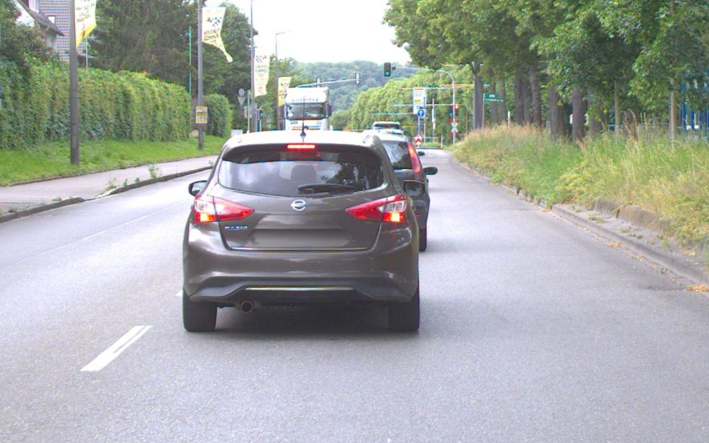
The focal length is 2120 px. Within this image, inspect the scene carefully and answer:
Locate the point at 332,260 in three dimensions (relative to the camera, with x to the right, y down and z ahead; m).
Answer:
(-0.16, 0.27, 14.98)

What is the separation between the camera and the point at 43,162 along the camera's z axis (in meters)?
58.7

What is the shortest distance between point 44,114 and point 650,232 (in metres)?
38.9

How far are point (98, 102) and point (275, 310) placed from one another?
65.5 metres

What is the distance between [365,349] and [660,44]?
3319cm

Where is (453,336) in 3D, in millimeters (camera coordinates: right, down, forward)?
(747, 861, 16009)

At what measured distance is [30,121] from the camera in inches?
2537

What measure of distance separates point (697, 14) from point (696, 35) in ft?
4.25

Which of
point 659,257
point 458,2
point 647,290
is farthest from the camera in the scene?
point 458,2

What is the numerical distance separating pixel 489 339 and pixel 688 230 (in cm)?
1137

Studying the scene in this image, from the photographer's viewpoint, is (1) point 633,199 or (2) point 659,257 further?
(1) point 633,199

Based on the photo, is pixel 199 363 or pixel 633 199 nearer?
pixel 199 363

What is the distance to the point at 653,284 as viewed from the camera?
2165cm

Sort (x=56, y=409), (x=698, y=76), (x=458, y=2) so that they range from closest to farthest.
1. (x=56, y=409)
2. (x=698, y=76)
3. (x=458, y=2)

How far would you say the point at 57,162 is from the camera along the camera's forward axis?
200ft

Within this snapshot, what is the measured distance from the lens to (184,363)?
14.3m

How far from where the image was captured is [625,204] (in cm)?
3465

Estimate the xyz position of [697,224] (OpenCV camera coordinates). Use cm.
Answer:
(406, 4, 2506)

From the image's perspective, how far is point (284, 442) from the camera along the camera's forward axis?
1055 centimetres

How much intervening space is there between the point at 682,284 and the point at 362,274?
7542mm

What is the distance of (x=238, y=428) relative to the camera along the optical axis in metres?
11.2

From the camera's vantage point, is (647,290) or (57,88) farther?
(57,88)

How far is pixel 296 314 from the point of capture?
15.9 metres
